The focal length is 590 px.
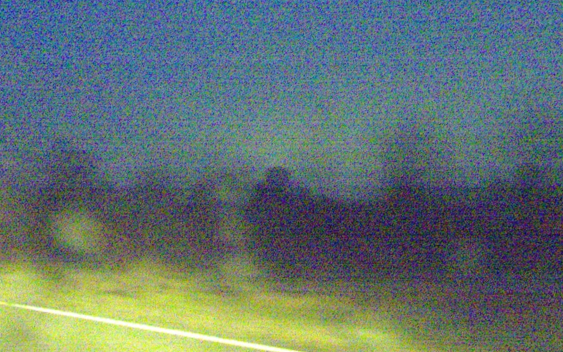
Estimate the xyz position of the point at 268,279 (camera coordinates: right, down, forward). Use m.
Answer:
(-0.28, 2.21, 12.74)

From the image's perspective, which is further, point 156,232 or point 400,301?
point 156,232

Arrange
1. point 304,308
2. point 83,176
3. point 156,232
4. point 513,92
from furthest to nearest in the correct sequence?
point 83,176
point 156,232
point 513,92
point 304,308

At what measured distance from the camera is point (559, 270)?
389 inches

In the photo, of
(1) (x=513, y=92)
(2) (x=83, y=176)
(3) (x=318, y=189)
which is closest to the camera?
(1) (x=513, y=92)

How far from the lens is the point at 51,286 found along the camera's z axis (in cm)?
1588

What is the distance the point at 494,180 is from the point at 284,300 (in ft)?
17.9

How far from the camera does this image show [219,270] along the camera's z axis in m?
13.8

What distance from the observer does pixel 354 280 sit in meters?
11.4

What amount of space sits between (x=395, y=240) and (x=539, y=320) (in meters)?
4.23

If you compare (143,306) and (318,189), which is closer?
(143,306)

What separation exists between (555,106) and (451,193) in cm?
266

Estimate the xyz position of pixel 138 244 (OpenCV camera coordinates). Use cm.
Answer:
(-419, 195, 1695)

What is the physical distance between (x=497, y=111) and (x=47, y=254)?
14.7m

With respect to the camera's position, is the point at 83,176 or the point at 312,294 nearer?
the point at 312,294

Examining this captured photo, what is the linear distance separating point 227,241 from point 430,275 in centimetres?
623

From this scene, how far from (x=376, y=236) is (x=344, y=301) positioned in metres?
2.88

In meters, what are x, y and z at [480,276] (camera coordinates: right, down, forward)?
(3.53, 1.73, 10.40)

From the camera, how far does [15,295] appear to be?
13.0 metres

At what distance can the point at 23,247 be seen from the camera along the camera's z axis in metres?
19.9

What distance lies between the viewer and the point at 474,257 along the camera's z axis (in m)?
11.1

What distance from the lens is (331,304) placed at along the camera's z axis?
1032 cm

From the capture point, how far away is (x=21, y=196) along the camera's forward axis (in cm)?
1950
